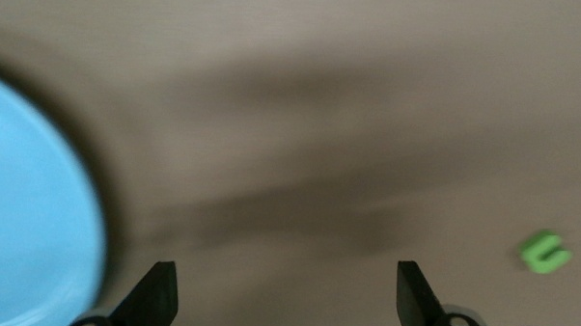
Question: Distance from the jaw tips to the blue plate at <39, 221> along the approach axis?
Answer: 0.042 m forward.

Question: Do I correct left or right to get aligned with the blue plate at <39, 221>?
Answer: Easy: left.

